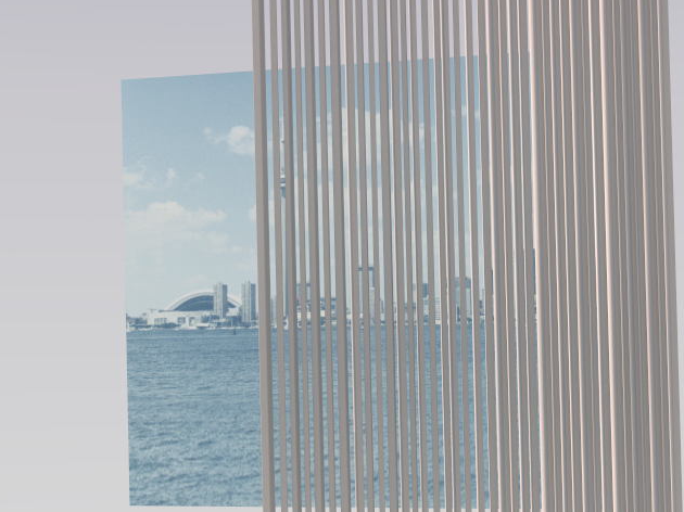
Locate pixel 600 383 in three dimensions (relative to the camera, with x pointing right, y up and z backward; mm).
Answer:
(633, -314, -2384)

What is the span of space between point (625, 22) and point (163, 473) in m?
31.5

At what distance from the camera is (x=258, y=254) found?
6.63 ft

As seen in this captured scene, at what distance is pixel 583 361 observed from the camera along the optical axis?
2.35m

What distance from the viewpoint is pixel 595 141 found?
2409mm

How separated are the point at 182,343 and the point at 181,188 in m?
5.30

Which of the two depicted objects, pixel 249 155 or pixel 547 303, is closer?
pixel 547 303

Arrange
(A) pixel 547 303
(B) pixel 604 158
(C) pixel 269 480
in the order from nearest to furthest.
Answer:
(C) pixel 269 480
(A) pixel 547 303
(B) pixel 604 158

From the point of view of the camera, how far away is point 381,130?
85.1 inches

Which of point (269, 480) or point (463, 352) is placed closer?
point (269, 480)

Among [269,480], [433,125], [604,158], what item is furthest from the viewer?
[433,125]

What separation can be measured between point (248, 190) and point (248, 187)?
0.11m

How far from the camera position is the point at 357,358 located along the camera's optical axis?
2.09m

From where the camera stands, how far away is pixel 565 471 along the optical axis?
231 centimetres

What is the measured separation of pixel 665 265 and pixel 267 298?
1.08 meters

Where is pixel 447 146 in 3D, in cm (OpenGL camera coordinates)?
(24, 25, -223)

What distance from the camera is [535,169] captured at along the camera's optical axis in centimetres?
236

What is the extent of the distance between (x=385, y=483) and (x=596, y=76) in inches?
1181

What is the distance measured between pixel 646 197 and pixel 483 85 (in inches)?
21.2

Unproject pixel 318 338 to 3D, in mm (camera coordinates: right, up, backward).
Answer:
(-51, -180, -2074)

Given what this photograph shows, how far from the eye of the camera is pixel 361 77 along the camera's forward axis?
2.15 m

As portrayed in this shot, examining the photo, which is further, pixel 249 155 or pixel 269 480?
pixel 249 155

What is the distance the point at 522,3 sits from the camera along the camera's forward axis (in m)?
2.34
